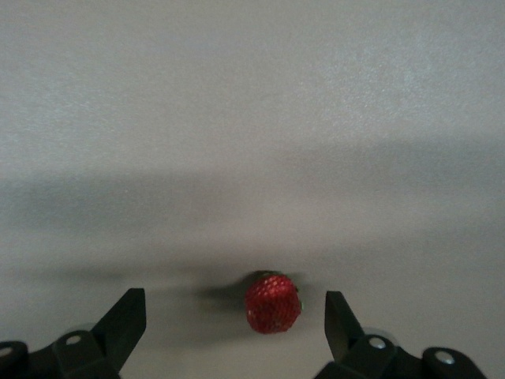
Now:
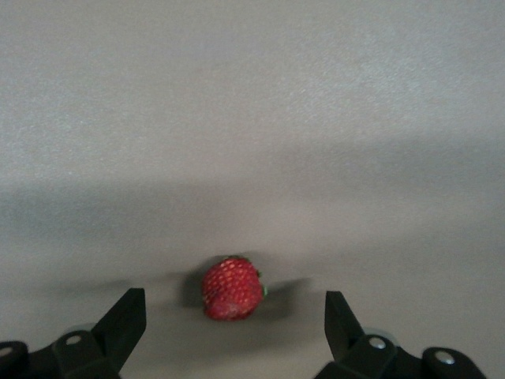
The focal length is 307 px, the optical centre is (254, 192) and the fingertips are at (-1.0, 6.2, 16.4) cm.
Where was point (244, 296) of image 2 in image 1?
[286, 312]
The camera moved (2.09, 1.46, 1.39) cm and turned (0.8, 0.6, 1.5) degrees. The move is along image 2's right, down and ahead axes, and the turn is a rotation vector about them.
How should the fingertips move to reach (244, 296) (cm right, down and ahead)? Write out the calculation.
Same point in image 1: (286, 312)
Lens distortion: small
Without the rotation = (286, 312) rotated by (-0.8, -0.6, -1.5) degrees = (286, 316)
Disparity in x = 286 - 244 = 42 px
Pixels from centre = 286 - 254 = 32 px
Depth = (focal length * move right - pixels from centre * move ahead) / disparity = (307 * 2.09 - 32 * 1.39) / 42 = (641.63 - 44.48) / 42 = 597.15 / 42 = 14.2 cm
Right of the camera = (x - centre x) * depth / focal length = (244 - 254) * 14.2 / 307 = -0.5 cm
Down from the camera = (y - centre y) * depth / focal length = (296 - 192) * 14.2 / 307 = 4.8 cm
From the fingertips = (right, down, depth) - fingertips = (-0.5, 4.8, 14.2) - (-1.0, 6.2, 16.4) = (0.5, -1.4, -2.2) cm
Between the fingers? maybe
